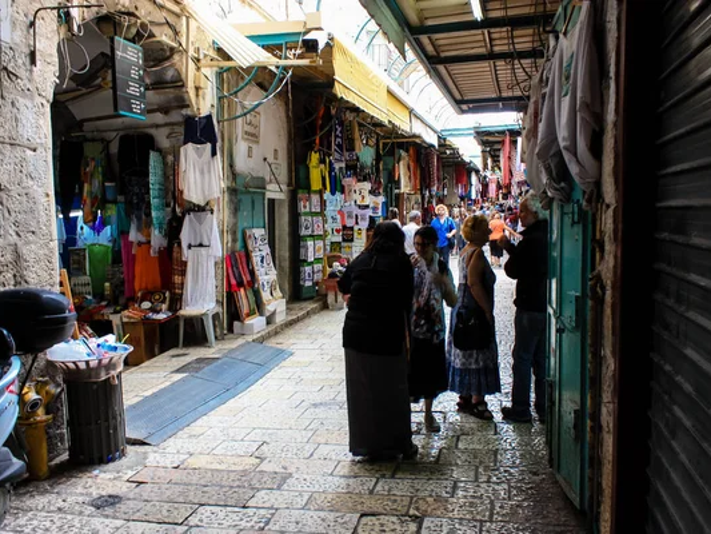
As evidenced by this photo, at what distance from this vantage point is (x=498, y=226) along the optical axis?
11.3 meters

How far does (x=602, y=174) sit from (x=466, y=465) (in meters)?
2.64

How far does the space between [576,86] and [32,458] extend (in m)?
4.24

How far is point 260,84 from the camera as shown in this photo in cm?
1065

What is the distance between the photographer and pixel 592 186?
9.64ft

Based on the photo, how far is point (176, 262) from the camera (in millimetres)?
8985

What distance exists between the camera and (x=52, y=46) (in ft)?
16.1

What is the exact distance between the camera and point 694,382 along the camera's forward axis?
1.92 m

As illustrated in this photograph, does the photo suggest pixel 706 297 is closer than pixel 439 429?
Yes

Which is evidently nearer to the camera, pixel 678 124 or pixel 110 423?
pixel 678 124

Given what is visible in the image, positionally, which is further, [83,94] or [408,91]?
[408,91]

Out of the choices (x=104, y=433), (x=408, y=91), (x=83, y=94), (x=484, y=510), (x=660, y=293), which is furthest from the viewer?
(x=408, y=91)

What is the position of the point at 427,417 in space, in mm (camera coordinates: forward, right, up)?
(5432, 613, -1277)

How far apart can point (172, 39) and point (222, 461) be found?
5.20 m

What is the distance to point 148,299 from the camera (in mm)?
9059

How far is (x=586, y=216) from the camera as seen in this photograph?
128 inches

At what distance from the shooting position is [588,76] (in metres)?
2.74

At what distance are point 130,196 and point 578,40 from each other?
7723mm

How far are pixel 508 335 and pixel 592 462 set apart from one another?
6422 millimetres

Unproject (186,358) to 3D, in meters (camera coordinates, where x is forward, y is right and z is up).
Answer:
(8.07, -2.13, -1.15)

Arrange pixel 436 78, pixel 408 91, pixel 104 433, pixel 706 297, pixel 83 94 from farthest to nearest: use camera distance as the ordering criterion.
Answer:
pixel 408 91 > pixel 83 94 > pixel 436 78 > pixel 104 433 > pixel 706 297

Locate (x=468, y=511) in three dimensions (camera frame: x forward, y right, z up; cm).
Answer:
(392, 70, -151)

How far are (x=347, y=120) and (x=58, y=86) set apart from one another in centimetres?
686
